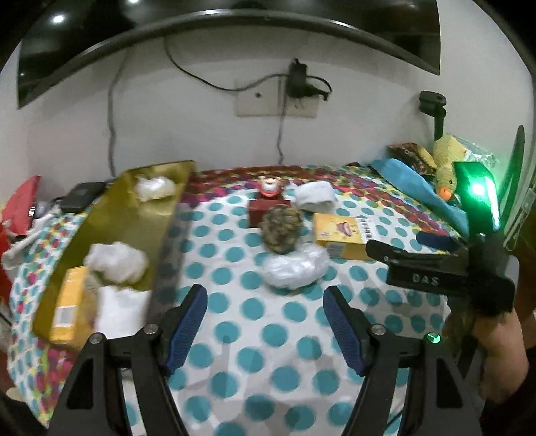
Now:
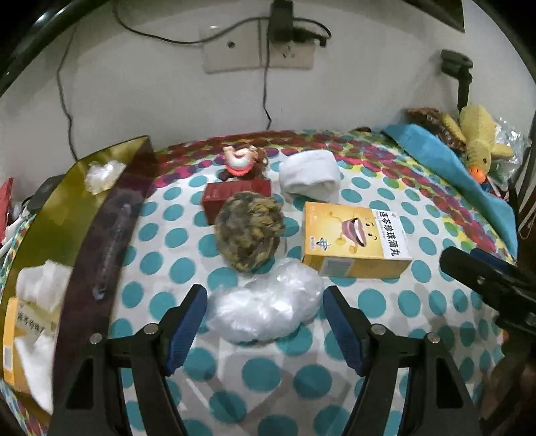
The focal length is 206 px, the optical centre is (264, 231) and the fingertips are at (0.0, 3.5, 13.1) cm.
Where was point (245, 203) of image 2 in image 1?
[282, 210]
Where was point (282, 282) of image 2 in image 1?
[306, 252]
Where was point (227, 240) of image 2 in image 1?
[272, 230]
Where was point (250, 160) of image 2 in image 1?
[277, 186]
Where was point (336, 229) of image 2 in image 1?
[334, 227]
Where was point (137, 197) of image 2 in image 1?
[185, 207]
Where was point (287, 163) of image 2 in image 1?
[300, 190]
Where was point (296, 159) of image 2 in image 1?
[306, 187]
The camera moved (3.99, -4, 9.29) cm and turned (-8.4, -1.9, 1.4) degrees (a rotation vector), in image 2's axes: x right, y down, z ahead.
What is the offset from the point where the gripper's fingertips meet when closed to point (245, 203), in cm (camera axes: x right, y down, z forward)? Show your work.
Same point in image 1: (282, 210)
Lens distortion: small
With the camera's turn undone = (282, 210) rotated by (8.4, 1.9, -1.4) degrees = (289, 178)
Parallax in x = 289 - 245 = 44 px
Pixels from centre = 289 - 264 = 25 px
Depth = (focal length · move right - pixels from centre · move ahead) / parallax = (206 · 3.99 - 25 · 9.29) / 44 = (821.94 - 232.25) / 44 = 589.69 / 44 = 13.4 cm
Right of the camera = (x - centre x) · depth / focal length = (245 - 264) · 13.4 / 206 = -1.2 cm
Down from the camera = (y - centre y) · depth / focal length = (203 - 231) · 13.4 / 206 = -1.8 cm
Offset = (right, down, depth) - fingertips = (-1.2, -1.8, 13.4) - (0.0, 3.5, 13.1) = (-1.2, -5.3, 0.3) cm
Between the fingers? no
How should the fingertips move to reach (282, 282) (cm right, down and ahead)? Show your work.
Same point in image 1: (306, 252)
Lens distortion: small
With the camera's turn undone = (306, 252) rotated by (8.4, 1.9, -1.4) degrees = (313, 221)
Parallax in y = 221 - 282 = -61 px
Pixels from centre = 221 - 231 = -10 px
Depth = (focal length · move down - pixels from centre · move ahead) / parallax = (206 · (-4) - (-10) · 9.29) / (-61) = (-824 - (-92.9)) / (-61) = -731.1 / (-61) = 12.0 cm
Right of the camera = (x - centre x) · depth / focal length = (282 - 264) · 12.0 / 206 = 1.0 cm
Down from the camera = (y - centre y) · depth / focal length = (282 - 231) · 12.0 / 206 = 3.0 cm
Offset = (right, down, depth) - fingertips = (1.0, 3.0, 12.0) - (0.0, 3.5, 13.1) = (1.0, -0.5, -1.1) cm
Between the fingers? yes
